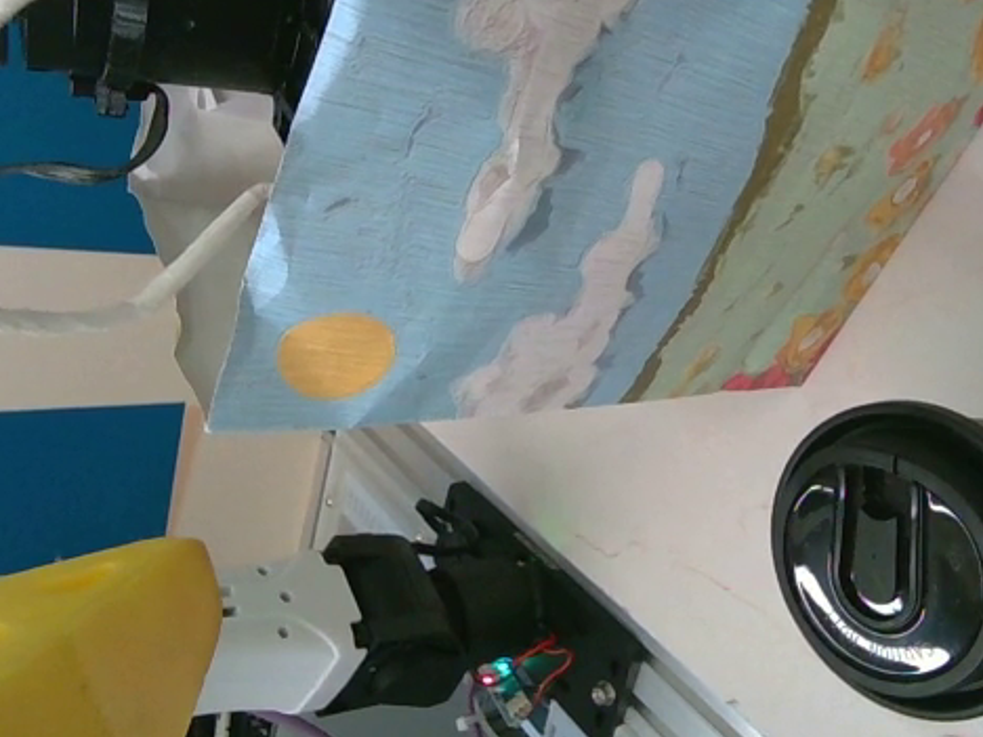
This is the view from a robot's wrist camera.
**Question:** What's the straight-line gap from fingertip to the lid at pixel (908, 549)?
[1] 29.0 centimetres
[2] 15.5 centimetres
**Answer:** 2

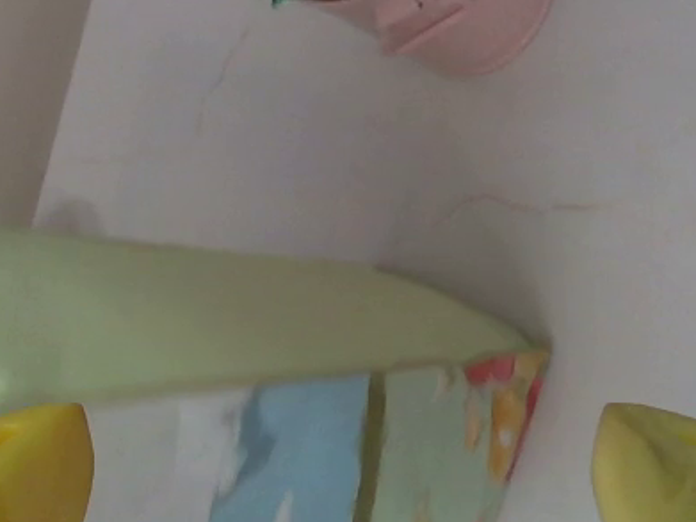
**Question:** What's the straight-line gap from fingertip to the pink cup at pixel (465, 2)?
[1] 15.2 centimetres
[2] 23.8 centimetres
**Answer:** 2

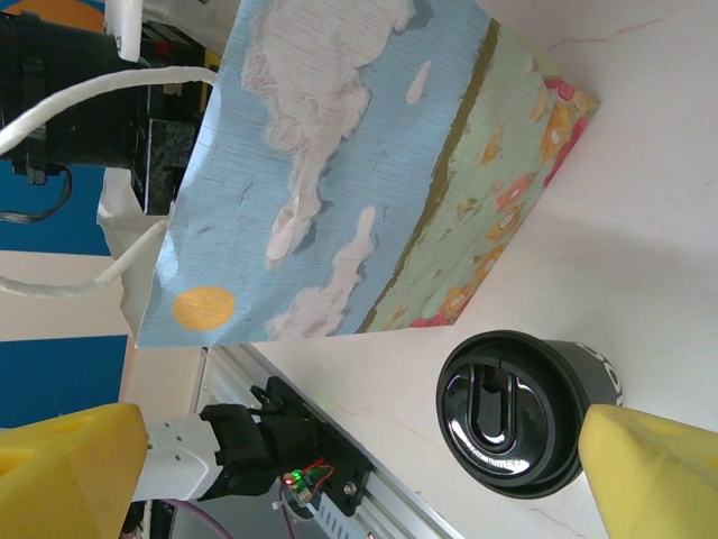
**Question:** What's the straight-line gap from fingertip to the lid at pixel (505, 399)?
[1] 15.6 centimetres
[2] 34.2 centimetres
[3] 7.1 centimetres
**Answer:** 1

